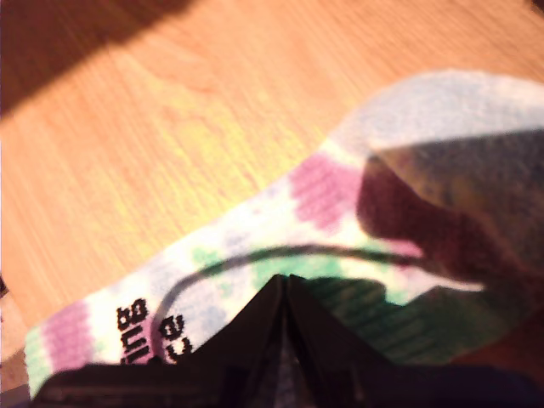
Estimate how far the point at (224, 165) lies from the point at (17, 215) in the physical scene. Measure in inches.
3.9

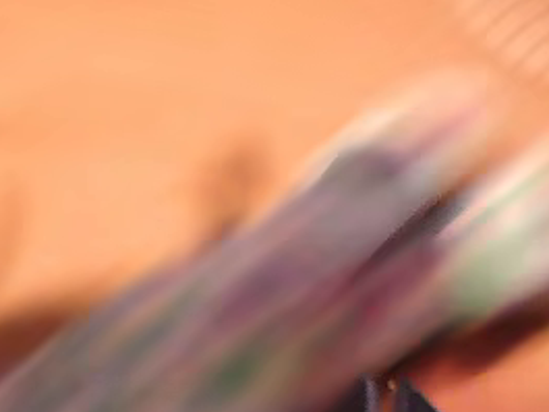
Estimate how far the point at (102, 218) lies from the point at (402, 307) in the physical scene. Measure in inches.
5.0

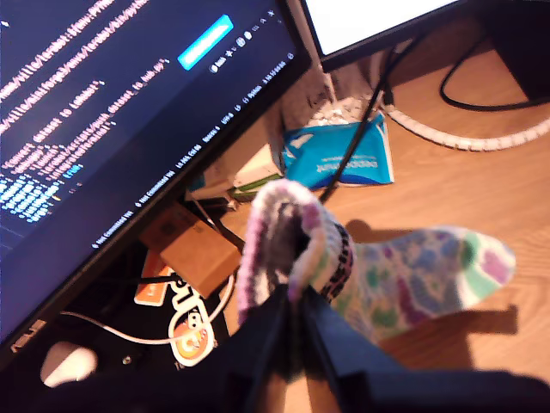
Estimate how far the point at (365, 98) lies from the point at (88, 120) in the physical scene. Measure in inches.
11.6

